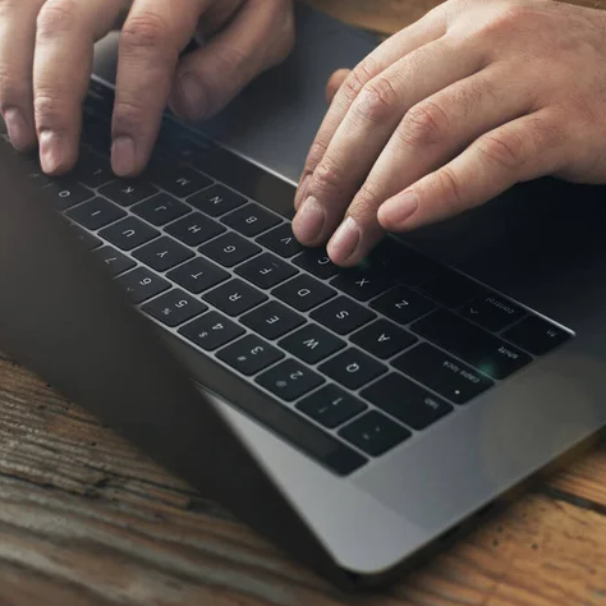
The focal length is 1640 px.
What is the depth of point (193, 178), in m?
0.69
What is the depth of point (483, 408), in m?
0.55
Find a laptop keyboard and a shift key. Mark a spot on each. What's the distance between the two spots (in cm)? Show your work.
Laptop keyboard: at (292, 297), depth: about 60.6 cm
Shift key: at (471, 344), depth: about 58.1 cm
Gap across the image: about 6.5 cm
Depth gap = 60.6 - 58.1 = 2.5 cm
Total distance = sqrt(gap across the image^2 + depth gap^2) = sqrt(6.5^2 + 2.5^2) = 7.0 cm
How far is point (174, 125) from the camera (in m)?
0.74
